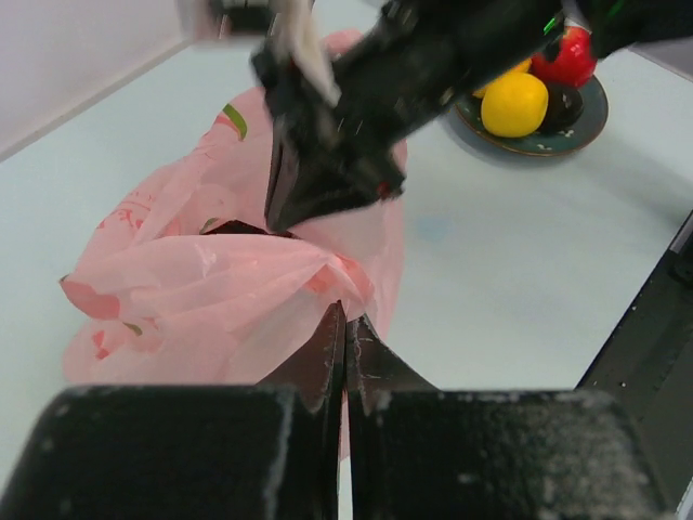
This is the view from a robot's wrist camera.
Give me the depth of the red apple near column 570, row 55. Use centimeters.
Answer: Close to 53.7 cm.
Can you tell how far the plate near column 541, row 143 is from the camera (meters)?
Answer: 0.551 m or so.
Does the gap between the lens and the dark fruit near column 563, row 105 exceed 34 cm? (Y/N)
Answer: Y
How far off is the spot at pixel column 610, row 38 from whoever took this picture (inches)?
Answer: Looks like 7.3 in.
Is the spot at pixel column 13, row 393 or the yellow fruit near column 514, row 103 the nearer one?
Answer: The spot at pixel column 13, row 393 is in front.
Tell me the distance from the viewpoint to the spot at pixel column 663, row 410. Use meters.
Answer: The camera is 0.423 m from the spot at pixel column 663, row 410.
